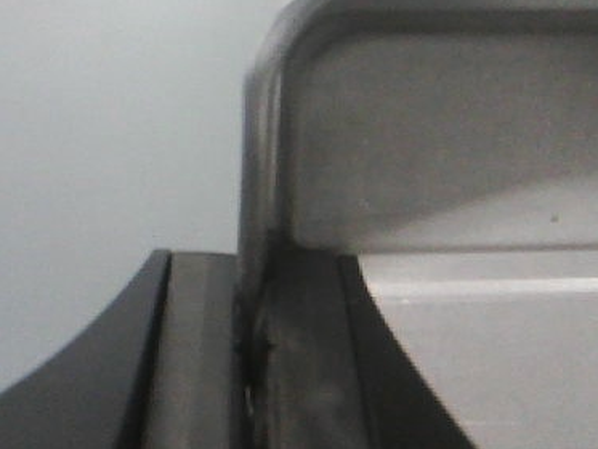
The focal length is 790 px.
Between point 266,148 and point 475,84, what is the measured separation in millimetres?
49

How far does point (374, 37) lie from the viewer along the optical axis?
14.8 centimetres

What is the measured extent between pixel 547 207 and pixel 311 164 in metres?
0.05

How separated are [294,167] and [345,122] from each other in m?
0.01

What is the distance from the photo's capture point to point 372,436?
0.08 meters

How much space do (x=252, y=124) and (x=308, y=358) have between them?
2.05 inches

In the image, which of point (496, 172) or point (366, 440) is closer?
point (366, 440)

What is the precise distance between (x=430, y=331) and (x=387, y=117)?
49 millimetres

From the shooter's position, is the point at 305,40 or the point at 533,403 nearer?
the point at 305,40

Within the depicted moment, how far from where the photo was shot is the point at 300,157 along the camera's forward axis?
0.15m

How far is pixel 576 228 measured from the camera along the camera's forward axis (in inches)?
6.87

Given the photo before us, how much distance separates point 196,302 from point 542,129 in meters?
0.09

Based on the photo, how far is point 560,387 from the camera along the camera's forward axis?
18.8 cm

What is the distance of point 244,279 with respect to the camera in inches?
4.27

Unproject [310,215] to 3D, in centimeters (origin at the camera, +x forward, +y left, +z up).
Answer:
(15.3, -0.2, 0.2)

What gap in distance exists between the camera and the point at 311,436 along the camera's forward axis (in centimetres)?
7.9

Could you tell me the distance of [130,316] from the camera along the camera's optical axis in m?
0.10

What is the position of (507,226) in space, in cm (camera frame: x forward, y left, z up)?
(17.2, -4.3, 0.0)

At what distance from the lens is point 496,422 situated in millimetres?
190

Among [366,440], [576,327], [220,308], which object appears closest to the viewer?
[366,440]

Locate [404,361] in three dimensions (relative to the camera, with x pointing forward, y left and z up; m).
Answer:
(0.093, -0.012, -0.015)

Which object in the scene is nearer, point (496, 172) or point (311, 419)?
point (311, 419)

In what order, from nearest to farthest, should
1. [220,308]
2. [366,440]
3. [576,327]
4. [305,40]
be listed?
[366,440]
[220,308]
[305,40]
[576,327]
